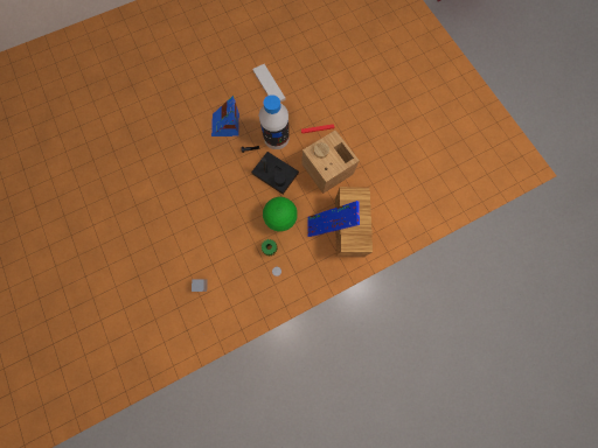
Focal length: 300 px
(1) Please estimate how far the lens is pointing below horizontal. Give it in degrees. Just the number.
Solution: 77
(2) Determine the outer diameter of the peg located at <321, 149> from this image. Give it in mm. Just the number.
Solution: 29
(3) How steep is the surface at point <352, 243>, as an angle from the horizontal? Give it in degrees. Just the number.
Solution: 0
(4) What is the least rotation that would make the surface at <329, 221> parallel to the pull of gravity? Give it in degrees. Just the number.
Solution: 35
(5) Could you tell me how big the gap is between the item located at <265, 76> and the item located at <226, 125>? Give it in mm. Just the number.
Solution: 76
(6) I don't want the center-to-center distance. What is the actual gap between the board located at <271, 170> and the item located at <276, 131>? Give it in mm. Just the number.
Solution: 14
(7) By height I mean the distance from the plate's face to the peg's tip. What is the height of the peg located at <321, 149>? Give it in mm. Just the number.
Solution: 8
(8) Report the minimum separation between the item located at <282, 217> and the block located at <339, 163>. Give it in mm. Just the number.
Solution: 67
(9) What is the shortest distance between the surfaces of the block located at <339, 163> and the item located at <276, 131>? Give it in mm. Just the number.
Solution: 55
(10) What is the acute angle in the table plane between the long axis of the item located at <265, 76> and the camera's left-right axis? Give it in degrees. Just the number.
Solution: 61
